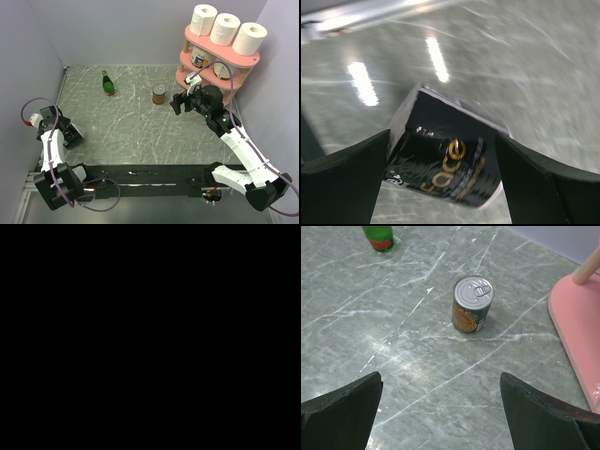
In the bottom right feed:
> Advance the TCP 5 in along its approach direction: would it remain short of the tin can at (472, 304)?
yep
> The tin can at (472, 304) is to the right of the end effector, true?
yep
